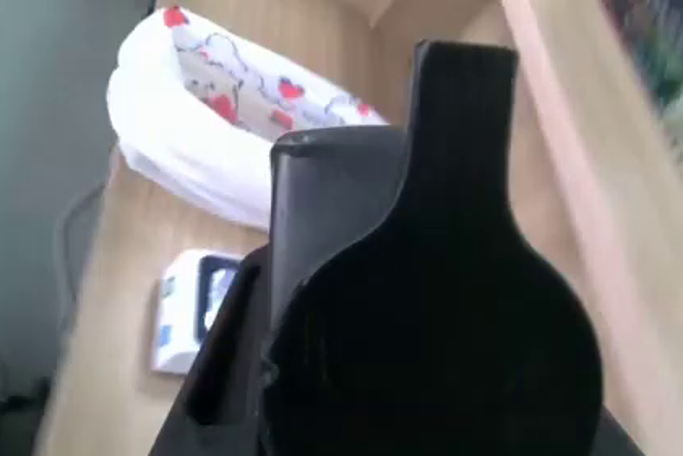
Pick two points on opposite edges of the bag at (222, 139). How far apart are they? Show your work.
True size ≈ 17.4 cm
Endpoints: (190, 200), (270, 50)
Size in the image = √((270 - 190)² + (200 - 50)²) = 170 px
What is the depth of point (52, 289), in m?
1.135
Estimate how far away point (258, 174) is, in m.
0.497
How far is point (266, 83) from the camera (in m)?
0.554
